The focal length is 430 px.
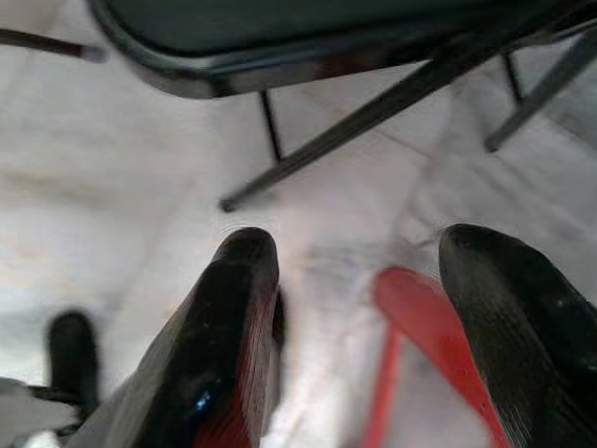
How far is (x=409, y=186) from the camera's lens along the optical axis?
0.671 meters

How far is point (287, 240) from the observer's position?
2.182 ft

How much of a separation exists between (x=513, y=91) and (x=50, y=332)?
28.34 inches

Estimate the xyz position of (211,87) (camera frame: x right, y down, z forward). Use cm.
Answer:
(-5.2, -8.3, 25.9)

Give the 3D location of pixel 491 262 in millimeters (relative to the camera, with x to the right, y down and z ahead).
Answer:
(36, 7, 78)

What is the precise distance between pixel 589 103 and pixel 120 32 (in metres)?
0.725

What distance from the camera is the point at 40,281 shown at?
66.3 centimetres

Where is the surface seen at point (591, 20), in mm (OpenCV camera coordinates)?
(179, -124, 250)

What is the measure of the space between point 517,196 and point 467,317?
0.670 meters

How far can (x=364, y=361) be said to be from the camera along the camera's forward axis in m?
0.657

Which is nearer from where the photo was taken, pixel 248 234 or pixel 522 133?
pixel 248 234

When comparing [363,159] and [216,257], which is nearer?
[216,257]

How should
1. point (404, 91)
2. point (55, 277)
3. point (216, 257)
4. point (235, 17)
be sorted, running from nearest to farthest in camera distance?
point (216, 257), point (235, 17), point (404, 91), point (55, 277)

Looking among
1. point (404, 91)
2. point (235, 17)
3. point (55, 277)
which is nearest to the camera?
point (235, 17)

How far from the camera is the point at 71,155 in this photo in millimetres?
674

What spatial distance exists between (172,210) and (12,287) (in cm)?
26.5

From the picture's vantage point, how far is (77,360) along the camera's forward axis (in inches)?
24.97

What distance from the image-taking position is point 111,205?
0.669 meters

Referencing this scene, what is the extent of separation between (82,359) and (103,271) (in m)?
0.129

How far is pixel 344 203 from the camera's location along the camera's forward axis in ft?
2.192

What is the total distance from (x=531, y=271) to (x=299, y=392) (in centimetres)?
63.4

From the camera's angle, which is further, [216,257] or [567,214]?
[567,214]

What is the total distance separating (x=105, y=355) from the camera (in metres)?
0.658
